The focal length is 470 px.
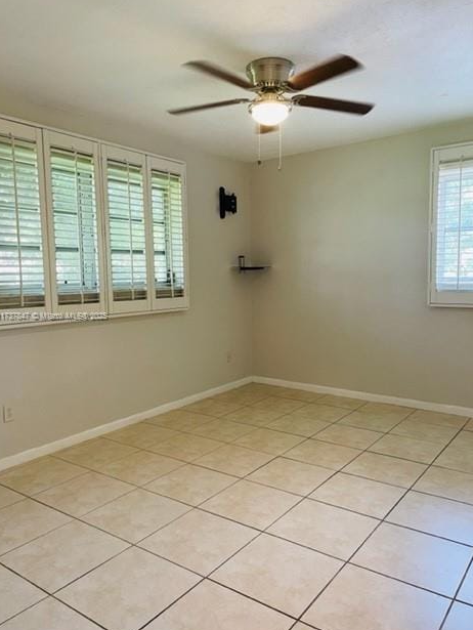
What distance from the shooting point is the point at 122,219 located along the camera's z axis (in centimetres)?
371

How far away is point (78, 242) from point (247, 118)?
1567 millimetres

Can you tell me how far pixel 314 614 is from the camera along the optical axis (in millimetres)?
1734

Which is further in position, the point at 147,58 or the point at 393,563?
the point at 147,58

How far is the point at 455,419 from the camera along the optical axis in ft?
12.9

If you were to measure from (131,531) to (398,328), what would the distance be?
2.96 metres

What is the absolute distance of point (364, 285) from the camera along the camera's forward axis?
4.46 metres

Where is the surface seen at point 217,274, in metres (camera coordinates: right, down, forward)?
(-0.19, -0.42, 4.82)

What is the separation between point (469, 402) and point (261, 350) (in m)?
2.15

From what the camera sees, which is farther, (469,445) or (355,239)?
(355,239)

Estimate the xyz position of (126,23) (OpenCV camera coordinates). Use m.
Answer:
(-0.51, -1.36, 2.21)

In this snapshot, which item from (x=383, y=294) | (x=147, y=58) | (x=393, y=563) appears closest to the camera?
(x=393, y=563)

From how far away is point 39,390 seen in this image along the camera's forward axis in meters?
3.30

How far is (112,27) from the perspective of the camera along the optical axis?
2247 mm

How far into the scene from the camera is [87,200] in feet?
11.3

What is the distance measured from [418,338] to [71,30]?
11.3ft

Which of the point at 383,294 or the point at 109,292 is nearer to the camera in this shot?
the point at 109,292

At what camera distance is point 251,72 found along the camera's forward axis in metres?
2.63

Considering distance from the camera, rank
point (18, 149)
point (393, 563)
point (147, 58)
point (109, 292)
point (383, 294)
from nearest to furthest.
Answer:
point (393, 563) < point (147, 58) < point (18, 149) < point (109, 292) < point (383, 294)

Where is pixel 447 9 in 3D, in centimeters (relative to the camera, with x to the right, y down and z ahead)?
(95, -137, 213)

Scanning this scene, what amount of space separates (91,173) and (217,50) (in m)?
1.43

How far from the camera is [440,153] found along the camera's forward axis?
3.92 m

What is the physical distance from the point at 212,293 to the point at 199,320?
0.33 metres
